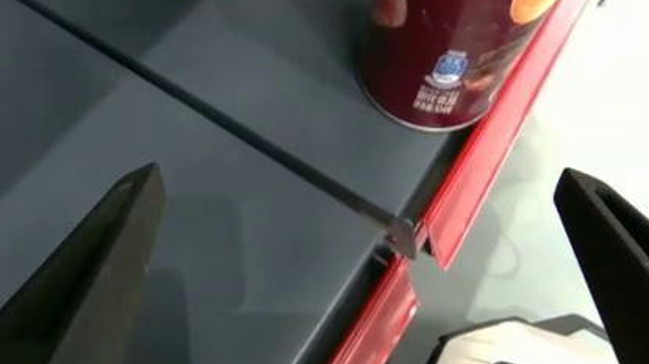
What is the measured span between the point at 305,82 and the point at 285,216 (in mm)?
68

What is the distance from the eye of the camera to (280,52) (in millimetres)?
248

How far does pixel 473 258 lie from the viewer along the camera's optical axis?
1.197 metres

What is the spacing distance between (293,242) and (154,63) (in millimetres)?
109

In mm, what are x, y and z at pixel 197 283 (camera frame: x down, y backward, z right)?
(39, -196, -48)

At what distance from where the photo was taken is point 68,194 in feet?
0.691

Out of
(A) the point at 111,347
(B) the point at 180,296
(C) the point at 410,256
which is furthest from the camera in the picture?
(C) the point at 410,256

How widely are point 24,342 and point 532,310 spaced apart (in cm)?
118.9

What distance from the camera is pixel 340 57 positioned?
0.815 ft

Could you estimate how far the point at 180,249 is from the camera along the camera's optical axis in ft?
0.664

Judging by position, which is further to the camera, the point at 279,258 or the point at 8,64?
the point at 8,64

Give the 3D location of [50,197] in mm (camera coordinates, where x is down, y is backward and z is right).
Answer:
(7, -210, -111)

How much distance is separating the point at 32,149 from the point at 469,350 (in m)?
0.849

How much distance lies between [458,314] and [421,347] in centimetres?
11.3

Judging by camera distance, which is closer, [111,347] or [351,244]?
[111,347]

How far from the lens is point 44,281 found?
8.5 centimetres

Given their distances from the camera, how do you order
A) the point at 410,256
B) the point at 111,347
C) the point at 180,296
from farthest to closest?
the point at 410,256 > the point at 180,296 > the point at 111,347

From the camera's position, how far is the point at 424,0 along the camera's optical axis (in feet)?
0.591

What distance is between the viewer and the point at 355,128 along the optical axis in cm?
23.1

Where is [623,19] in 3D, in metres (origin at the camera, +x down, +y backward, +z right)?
(-0.490, -1.584, 0.903)

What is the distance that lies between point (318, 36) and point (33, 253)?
157 mm

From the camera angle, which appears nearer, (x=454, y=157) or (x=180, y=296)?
(x=180, y=296)

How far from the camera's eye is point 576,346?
938 mm
